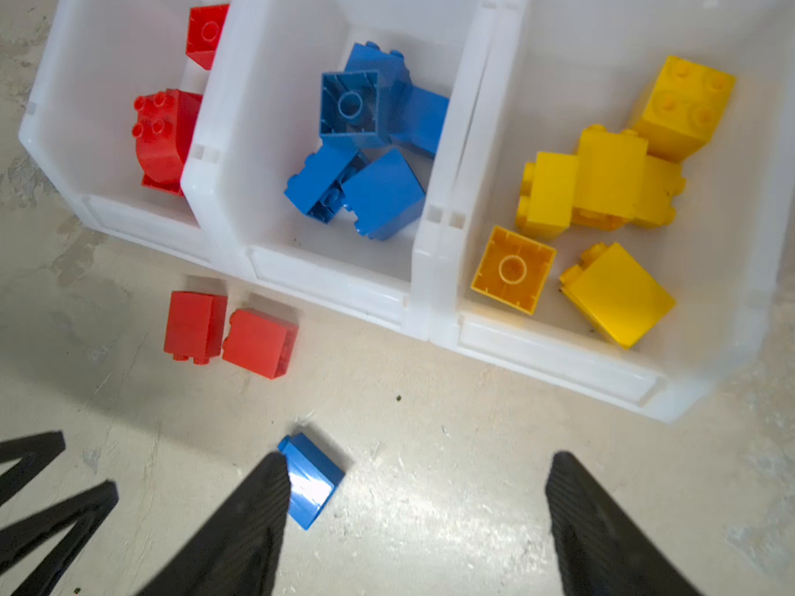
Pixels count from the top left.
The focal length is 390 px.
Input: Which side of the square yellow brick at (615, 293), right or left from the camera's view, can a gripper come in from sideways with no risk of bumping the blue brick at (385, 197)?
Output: right
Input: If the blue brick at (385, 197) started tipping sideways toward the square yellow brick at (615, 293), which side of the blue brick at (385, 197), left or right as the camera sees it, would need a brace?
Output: right
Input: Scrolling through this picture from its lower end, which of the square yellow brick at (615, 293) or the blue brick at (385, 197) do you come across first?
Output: the square yellow brick
